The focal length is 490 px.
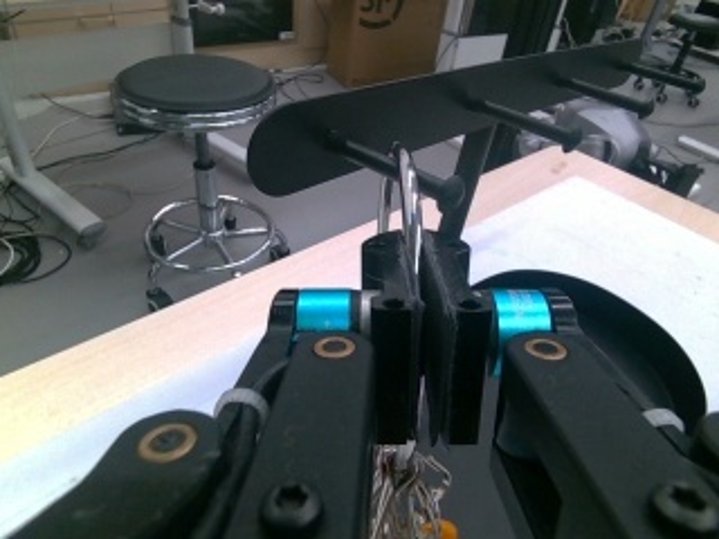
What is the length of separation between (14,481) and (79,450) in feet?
0.093

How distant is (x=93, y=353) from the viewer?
31.0 centimetres

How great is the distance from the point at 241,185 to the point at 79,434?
1.505 metres

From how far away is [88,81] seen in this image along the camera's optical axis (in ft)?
4.808

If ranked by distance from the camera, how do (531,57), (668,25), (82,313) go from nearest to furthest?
(531,57)
(82,313)
(668,25)

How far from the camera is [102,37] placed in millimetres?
1435

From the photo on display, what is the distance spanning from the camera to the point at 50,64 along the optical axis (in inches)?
54.18

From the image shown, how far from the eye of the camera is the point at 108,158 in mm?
1719

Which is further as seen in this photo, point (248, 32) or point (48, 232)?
point (248, 32)

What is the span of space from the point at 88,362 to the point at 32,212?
138.1 centimetres

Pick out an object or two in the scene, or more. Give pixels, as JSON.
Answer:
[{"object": "metal key ring", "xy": [403, 196]}, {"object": "black hanger rack", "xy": [454, 115]}]

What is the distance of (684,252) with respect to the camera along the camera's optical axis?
1.476 feet

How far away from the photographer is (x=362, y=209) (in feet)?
5.466

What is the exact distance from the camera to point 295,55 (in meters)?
2.613

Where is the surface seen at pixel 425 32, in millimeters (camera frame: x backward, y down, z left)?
(-2447, -1198, -336)

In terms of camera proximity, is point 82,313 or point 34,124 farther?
point 34,124

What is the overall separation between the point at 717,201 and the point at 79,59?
2419 millimetres

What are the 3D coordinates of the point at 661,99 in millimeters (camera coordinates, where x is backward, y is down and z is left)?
(-2940, -1045, -1860)
